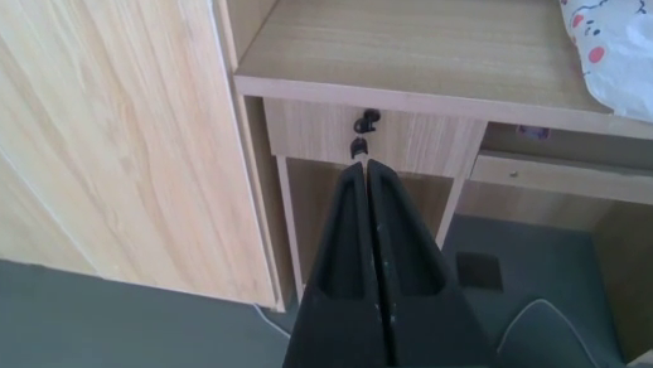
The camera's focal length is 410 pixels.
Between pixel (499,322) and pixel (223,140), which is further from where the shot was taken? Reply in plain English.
Farther: pixel (499,322)
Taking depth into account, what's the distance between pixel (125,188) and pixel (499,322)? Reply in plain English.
About 92.5 centimetres apart.
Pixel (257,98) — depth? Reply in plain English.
Close to 58.4 centimetres.
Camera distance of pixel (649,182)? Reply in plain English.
Roughly 55.6 centimetres.
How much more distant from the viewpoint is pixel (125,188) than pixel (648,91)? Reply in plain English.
It's 26.0 centimetres farther away.
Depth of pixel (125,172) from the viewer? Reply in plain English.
It's roughly 66.5 centimetres from the lens.
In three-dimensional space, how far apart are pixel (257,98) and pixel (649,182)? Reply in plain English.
It comes to 55.0 centimetres.
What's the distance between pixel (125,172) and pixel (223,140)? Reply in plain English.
Close to 20.1 centimetres.
